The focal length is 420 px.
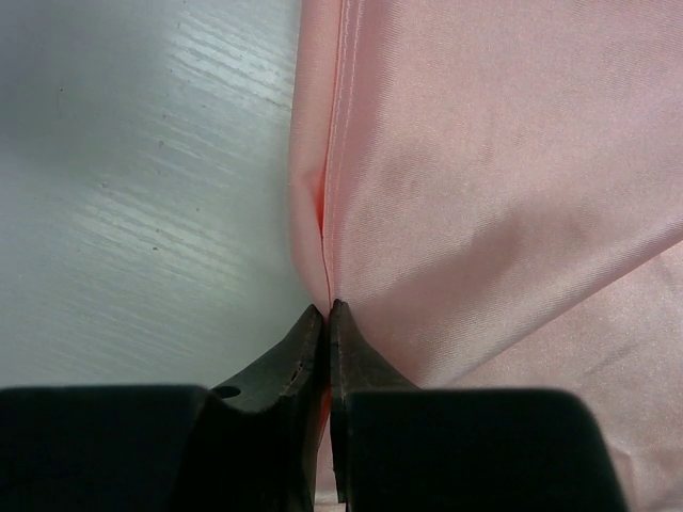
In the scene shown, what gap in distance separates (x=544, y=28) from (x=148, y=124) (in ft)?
0.43

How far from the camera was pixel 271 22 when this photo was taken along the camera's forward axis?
0.13 m

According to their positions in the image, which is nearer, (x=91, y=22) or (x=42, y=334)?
(x=91, y=22)

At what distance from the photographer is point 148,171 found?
13.7 centimetres

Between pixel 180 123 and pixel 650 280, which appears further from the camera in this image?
pixel 650 280

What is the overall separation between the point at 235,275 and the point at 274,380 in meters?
0.07

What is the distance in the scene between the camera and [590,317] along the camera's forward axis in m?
0.16

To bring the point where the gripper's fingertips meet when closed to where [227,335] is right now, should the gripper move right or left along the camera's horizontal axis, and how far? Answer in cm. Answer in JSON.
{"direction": "left", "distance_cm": 3.7}

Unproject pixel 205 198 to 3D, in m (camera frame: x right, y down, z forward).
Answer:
(-0.046, -0.020, 0.141)

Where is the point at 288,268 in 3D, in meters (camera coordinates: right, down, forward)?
(-0.019, 0.003, 0.148)

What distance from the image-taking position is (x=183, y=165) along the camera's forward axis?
0.14 metres

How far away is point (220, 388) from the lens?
0.08 meters

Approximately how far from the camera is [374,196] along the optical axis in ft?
0.47

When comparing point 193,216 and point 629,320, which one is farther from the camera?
point 629,320

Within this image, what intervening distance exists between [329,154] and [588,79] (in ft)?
0.30

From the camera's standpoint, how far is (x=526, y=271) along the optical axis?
154mm

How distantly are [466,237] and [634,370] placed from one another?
95 millimetres

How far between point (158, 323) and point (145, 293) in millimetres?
12

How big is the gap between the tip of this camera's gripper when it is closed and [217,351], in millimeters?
44

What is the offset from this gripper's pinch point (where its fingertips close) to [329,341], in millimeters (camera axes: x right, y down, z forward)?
(1, 2, -40)

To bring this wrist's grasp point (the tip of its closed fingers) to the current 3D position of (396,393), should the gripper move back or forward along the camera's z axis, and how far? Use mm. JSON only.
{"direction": "back", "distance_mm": 116}

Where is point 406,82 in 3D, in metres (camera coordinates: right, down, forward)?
(0.020, -0.057, 0.136)

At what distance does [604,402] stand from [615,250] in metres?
0.07

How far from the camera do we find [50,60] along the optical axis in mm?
127

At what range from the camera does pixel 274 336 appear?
0.15 m
